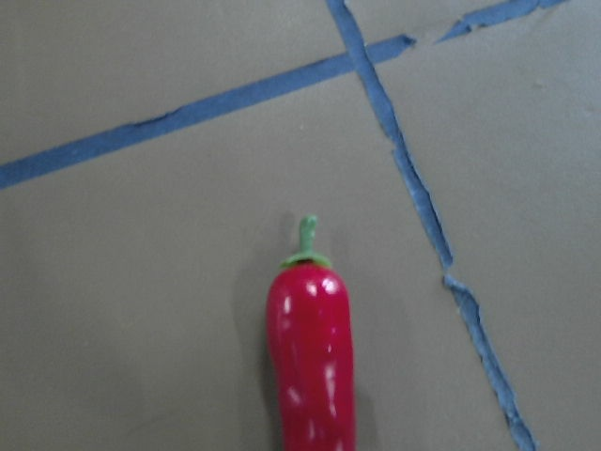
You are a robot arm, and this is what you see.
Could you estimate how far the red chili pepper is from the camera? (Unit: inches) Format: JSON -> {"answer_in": 6.1}
